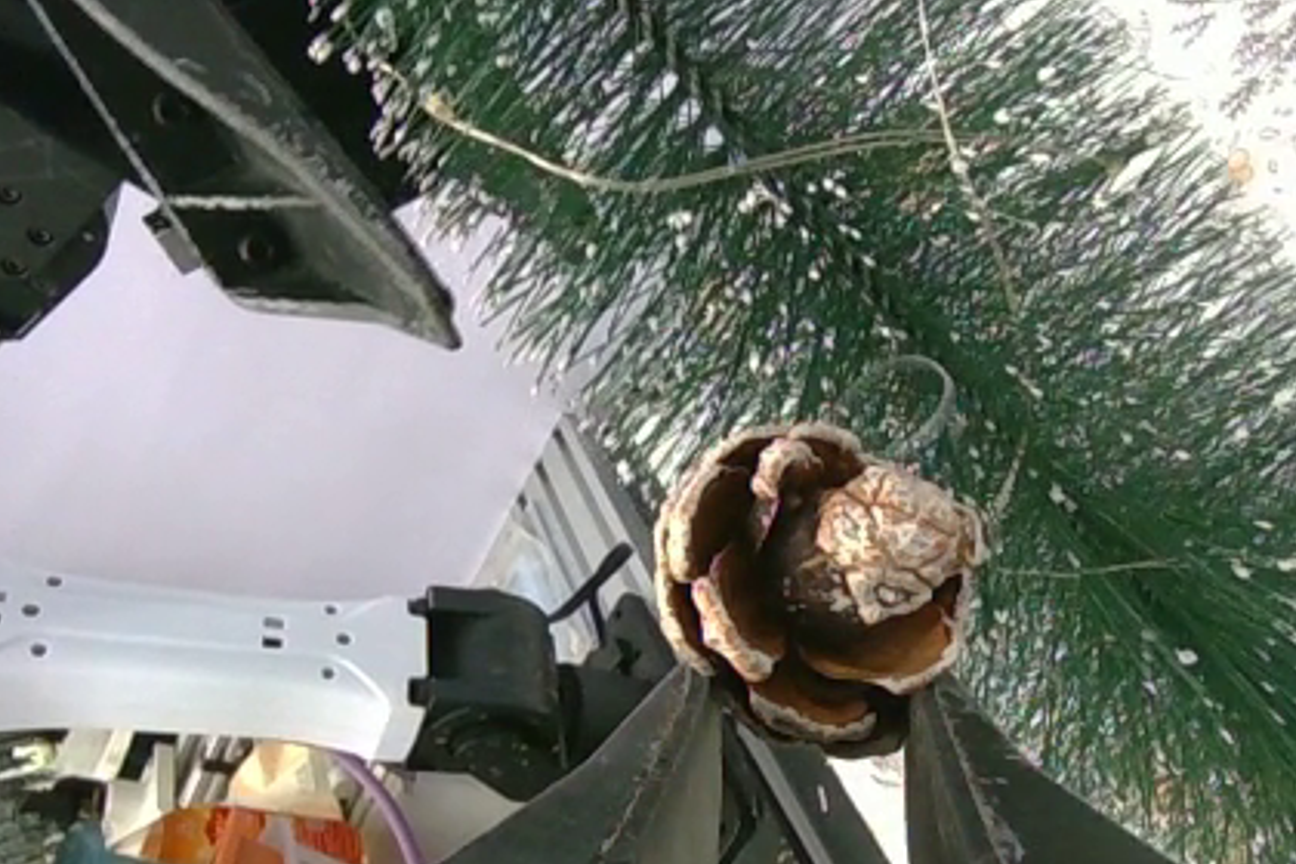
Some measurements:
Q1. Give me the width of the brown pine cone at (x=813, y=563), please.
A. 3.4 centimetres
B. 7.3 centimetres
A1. A. 3.4 centimetres

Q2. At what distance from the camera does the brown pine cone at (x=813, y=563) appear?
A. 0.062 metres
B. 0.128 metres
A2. B. 0.128 metres

